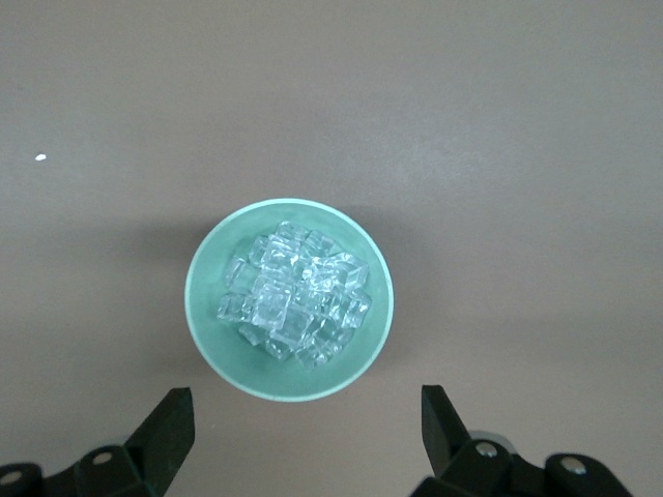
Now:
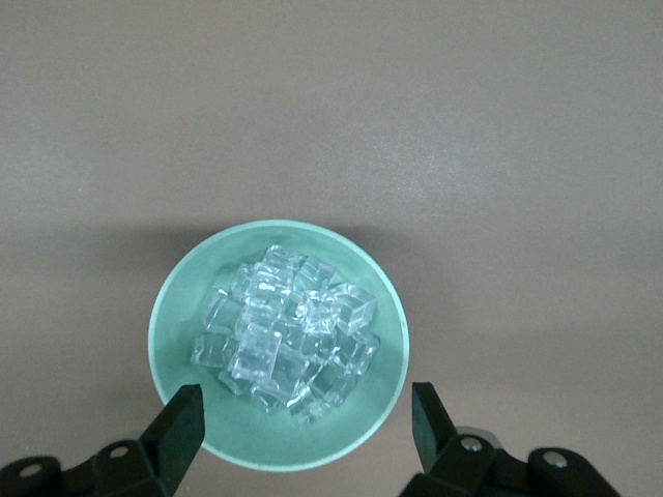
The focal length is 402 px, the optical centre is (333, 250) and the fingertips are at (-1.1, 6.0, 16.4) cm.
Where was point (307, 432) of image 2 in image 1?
[312, 372]
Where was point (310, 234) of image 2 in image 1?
[313, 210]
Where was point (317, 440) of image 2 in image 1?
[321, 378]
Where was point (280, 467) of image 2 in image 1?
[291, 398]
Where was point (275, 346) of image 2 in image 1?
[286, 300]
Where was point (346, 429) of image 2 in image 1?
[343, 369]
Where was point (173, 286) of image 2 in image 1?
[203, 254]
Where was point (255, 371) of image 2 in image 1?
[270, 321]
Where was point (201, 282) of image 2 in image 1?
[224, 251]
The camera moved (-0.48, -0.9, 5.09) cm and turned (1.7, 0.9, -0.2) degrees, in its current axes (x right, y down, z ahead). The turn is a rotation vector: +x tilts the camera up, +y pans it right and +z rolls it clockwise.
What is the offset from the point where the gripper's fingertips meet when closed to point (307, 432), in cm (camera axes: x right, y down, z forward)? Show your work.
Match in image 1: (312, 372)
Lens distortion: small
With the camera's turn undone = (312, 372) rotated by (-1.7, -0.9, 0.2) degrees = (305, 385)
Parallax in y = 385 - 432 = -47 px
Pixels from centre = 385 - 250 = 135 px
Depth = (focal length · move down - pixels from centre · move ahead) / parallax = (402 · (-0.9) - 135 · 5.09) / (-47) = (-361.8 - 687.15) / (-47) = -1048.95 / (-47) = 22.3 cm
Right of the camera = (x - centre x) · depth / focal length = (307 - 333) · 22.3 / 402 = -1.4 cm
Down from the camera = (y - centre y) · depth / focal length = (432 - 250) · 22.3 / 402 = 10.1 cm
From the fingertips = (right, down, depth) - fingertips = (-1.4, 10.1, 22.3) - (-1.1, 6.0, 16.4) = (-0.3, 4.1, 5.9) cm
Between the fingers? no
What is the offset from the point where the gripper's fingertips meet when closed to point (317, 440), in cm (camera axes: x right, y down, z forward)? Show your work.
Match in image 1: (321, 378)
Lens distortion: small
With the camera's turn undone = (321, 378) rotated by (-1.7, -0.9, 0.2) degrees = (314, 391)
Parallax in y = 391 - 440 = -49 px
Pixels from centre = 391 - 250 = 141 px
Depth = (focal length · move down - pixels from centre · move ahead) / parallax = (402 · (-0.9) - 141 · 5.09) / (-49) = (-361.8 - 717.69) / (-49) = -1079.49 / (-49) = 22.0 cm
Right of the camera = (x - centre x) · depth / focal length = (317 - 333) · 22.0 / 402 = -0.9 cm
Down from the camera = (y - centre y) · depth / focal length = (440 - 250) · 22.0 / 402 = 10.4 cm
From the fingertips = (right, down, depth) - fingertips = (-0.9, 10.4, 22.0) - (-1.1, 6.0, 16.4) = (0.2, 4.4, 5.6) cm
Between the fingers? no
